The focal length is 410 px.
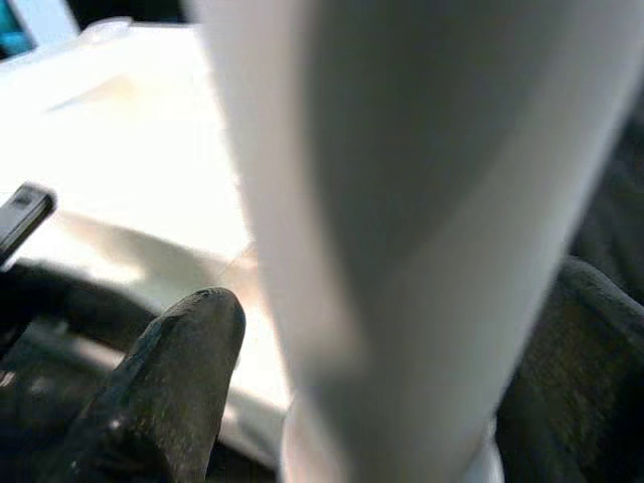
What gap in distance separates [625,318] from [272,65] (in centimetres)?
7.1

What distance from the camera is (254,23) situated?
0.238 feet

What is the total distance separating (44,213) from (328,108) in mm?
109

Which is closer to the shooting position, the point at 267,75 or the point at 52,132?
the point at 267,75

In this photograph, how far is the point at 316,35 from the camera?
69 mm

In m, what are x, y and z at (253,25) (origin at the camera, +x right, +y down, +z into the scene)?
(-0.013, -0.038, 0.073)

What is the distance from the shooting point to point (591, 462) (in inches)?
2.38

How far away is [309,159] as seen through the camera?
0.062m

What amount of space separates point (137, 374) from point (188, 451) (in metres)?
0.017

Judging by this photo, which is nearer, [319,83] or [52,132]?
[319,83]

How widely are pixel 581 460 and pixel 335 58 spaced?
74mm

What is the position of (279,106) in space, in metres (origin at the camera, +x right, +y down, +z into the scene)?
(-0.007, -0.022, 0.068)

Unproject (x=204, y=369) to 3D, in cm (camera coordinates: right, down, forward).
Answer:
(-2.2, 2.5, 7.5)

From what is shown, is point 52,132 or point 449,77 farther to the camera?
point 52,132

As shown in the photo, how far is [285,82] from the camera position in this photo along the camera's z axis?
2.69 inches

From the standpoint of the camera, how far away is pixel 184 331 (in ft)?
0.236

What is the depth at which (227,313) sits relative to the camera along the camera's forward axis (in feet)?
0.287

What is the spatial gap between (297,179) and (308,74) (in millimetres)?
19

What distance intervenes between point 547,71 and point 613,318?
0.039 metres

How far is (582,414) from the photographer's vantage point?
0.062 m

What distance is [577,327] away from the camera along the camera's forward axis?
0.214 ft
